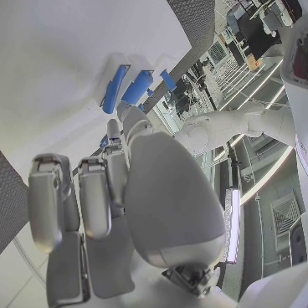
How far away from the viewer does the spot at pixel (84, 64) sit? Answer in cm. About 6.8 centimetres from the camera.
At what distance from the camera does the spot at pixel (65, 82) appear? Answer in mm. I'd estimate 65 millimetres.
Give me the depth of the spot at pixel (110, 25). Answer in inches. 2.3 inches.
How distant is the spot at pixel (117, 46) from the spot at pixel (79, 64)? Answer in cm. They're about 3.8 centimetres apart.
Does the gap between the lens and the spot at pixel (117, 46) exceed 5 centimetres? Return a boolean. true
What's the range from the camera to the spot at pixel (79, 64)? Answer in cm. Depth: 6.5 centimetres.
